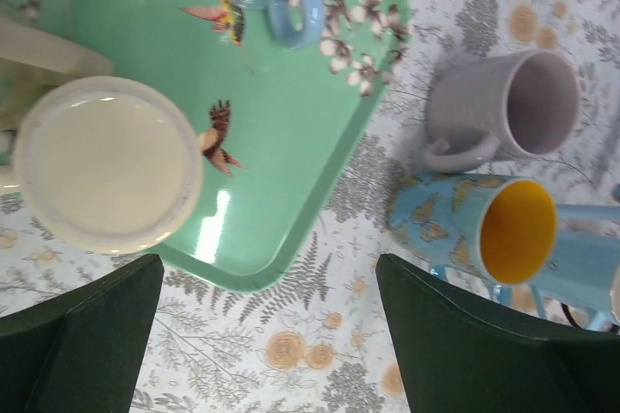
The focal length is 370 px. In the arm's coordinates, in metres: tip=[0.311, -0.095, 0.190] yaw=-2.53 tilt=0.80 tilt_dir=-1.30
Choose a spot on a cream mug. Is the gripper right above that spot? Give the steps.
Cream mug: at (104, 171)
Where the gripper would land: (206, 206)
Offset right in the image ≈ -0.069 m
Offset up in the image ≈ 0.032 m
Image right, in the arm's axes = (cos(yaw), sin(yaw)) = (cos(-2.53), sin(-2.53)) = (-0.819, -0.574)
Image up, in the arm's axes = (-sin(yaw), cos(yaw)) = (0.574, -0.819)
Move = offset right × image right + offset up × image up = -0.069 × (-0.819, -0.574) + 0.032 × (0.574, -0.819) = (0.075, 0.013) m
Goal = tip + move = (0.311, -0.095) + (0.075, 0.013) = (0.386, -0.082) m
Distance to move = √(0.075² + 0.013²) = 0.076 m
Lined up (within 0.02 m)? 0.076 ≥ 0.02, so no
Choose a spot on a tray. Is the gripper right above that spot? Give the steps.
Tray: at (301, 112)
Where the gripper would land: (206, 206)
Offset right in the image ≈ 0.085 m
Offset up in the image ≈ 0.082 m
Image right, in the arm's axes = (cos(yaw), sin(yaw)) = (cos(-2.53), sin(-2.53)) = (-0.819, -0.574)
Image up, in the arm's axes = (-sin(yaw), cos(yaw)) = (0.574, -0.819)
Move = offset right × image right + offset up × image up = 0.085 × (-0.819, -0.574) + 0.082 × (0.574, -0.819) = (-0.023, -0.116) m
Goal = tip + move = (0.311, -0.095) + (-0.023, -0.116) = (0.288, -0.211) m
Distance to move = √((-0.023)² + (-0.116)²) = 0.118 m
Lined up (within 0.02 m)? 0.118 ≥ 0.02, so no
